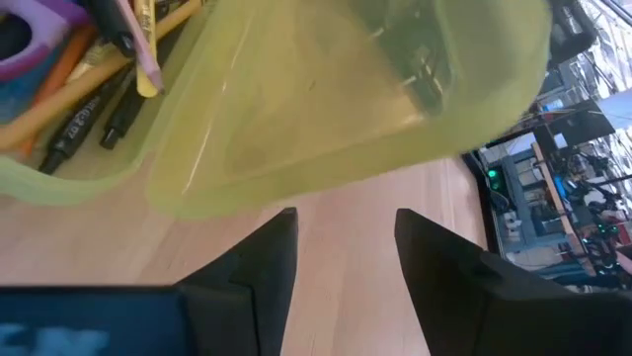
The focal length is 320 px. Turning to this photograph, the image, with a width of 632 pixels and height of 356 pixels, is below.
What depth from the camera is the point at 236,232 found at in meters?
0.199

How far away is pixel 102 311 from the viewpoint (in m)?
0.034

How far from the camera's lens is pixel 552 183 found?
311.5 centimetres

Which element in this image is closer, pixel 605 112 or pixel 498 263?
pixel 498 263

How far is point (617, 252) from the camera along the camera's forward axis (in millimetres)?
2639

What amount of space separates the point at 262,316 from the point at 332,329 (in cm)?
18.2

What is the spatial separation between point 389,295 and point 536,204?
355.0cm

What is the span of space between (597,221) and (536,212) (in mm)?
457

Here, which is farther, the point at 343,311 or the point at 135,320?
the point at 343,311

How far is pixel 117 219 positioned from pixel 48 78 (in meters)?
0.068

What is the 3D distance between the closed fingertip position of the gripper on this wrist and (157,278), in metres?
0.105

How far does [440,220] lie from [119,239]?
1.424 ft

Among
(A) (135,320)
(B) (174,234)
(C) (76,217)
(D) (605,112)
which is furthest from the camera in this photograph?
(D) (605,112)

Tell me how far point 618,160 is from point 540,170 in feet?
2.053

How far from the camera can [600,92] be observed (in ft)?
11.516

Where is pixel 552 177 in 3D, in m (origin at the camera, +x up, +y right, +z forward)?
(0.004, 2.404, 3.199)

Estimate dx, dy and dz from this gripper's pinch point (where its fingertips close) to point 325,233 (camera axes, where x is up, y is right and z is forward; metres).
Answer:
(-0.028, -0.002, 0.157)

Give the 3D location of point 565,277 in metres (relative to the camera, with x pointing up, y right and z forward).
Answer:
(-0.879, 2.211, 2.788)

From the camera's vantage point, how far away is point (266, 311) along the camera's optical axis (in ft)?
0.247

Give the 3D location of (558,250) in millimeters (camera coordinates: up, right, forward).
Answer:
(-665, 2225, 2886)

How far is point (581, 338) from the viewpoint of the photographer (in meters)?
0.041

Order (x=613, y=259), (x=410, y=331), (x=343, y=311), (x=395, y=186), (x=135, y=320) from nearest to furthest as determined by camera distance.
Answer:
(x=135, y=320)
(x=343, y=311)
(x=410, y=331)
(x=395, y=186)
(x=613, y=259)

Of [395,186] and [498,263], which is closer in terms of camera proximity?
[498,263]

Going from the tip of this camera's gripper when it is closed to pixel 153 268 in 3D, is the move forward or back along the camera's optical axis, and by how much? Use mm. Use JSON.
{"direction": "forward", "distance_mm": 47}

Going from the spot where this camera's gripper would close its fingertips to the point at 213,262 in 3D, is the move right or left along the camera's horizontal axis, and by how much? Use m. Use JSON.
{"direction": "left", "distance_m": 0.033}

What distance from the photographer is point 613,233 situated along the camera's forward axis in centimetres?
271.5

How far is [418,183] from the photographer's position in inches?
18.26
